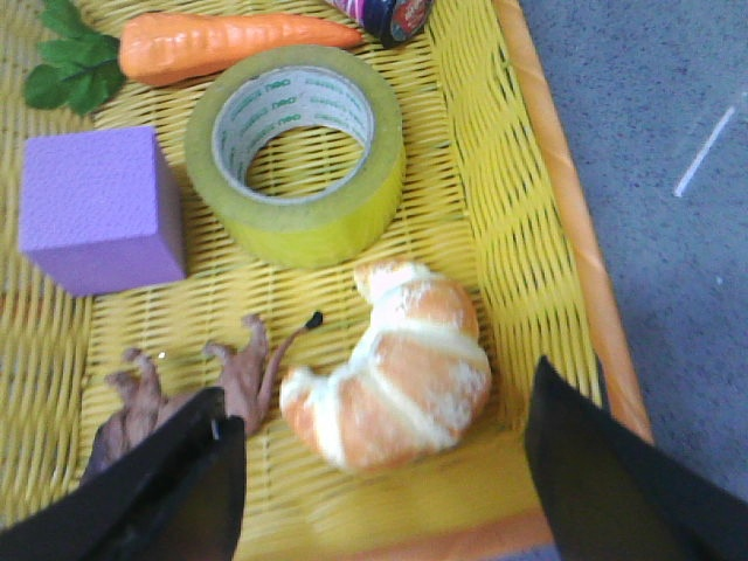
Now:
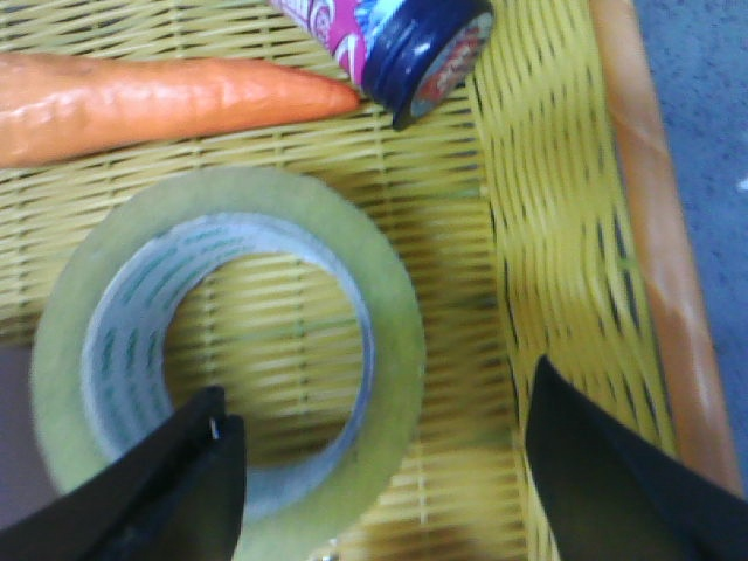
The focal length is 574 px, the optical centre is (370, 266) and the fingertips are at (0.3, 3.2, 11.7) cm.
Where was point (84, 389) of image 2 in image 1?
[213, 151]
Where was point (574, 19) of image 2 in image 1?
out of view
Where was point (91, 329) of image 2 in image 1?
[216, 123]
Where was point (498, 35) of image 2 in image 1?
out of view
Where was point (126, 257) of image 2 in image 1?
[235, 89]
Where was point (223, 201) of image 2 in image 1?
[288, 60]
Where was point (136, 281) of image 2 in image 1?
[239, 106]
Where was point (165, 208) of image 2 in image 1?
[256, 66]
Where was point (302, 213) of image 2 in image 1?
[332, 62]
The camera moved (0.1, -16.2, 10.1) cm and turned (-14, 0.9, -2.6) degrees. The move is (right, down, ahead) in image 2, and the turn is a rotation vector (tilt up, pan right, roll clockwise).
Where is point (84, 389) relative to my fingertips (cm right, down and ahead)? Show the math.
In image 1: (213, 151)
Lens distortion: small
Without the rotation = (213, 151) rotated by (14, -0.9, 2.6) degrees = (198, -15)
Parallax in y = -15 - 389 = -404 px
Pixels from centre = -15 - 266 = -281 px
Depth = (focal length · move down - pixels from centre · move ahead) / parallax = (574 · (-16.2) - (-281) · 10.1) / (-404) = (-9298.8 - (-2838.1)) / (-404) = -6460.7 / (-404) = 16.0 cm
Right of the camera = (x - centre x) · depth / focal length = (84 - 370) · 16.0 / 574 = -8.0 cm
Down from the camera = (y - centre y) · depth / focal length = (389 - 266) · 16.0 / 574 = 3.4 cm
From the fingertips = (right, down, depth) - fingertips = (-8.0, 3.4, 16.0) - (0.3, 3.2, 11.7) = (-8.3, 0.2, 4.3) cm
Between the fingers? no
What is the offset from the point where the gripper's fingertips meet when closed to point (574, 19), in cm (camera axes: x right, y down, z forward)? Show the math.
In image 1: out of view, so can't triangulate
Depth ≈ 16.6 cm
Right of the camera = (x - centre x) · depth / focal length = (574 - 370) · 16.6 / 574 = 5.9 cm
Down from the camera = (y - centre y) · depth / focal length = (19 - 266) · 16.6 / 574 = -7.1 cm
From the fingertips = (right, down, depth) - fingertips = (5.9, -7.1, 16.6) - (0.3, 3.2, 11.7) = (5.6, -10.3, 4.9) cm
Between the fingers? no
